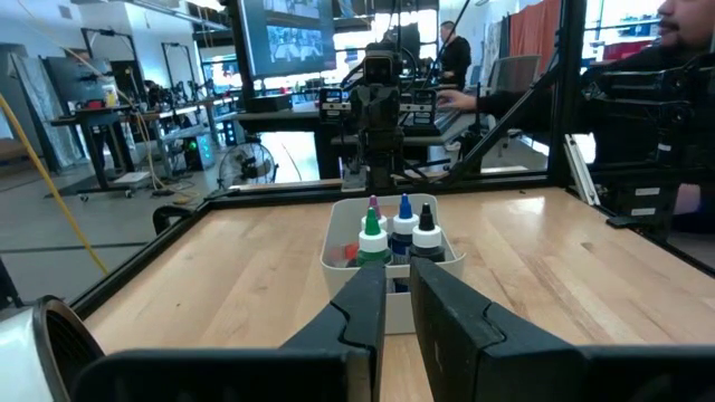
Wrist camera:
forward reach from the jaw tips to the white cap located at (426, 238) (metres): 0.21
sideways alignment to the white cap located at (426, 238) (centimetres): right by 5
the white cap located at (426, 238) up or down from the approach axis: down
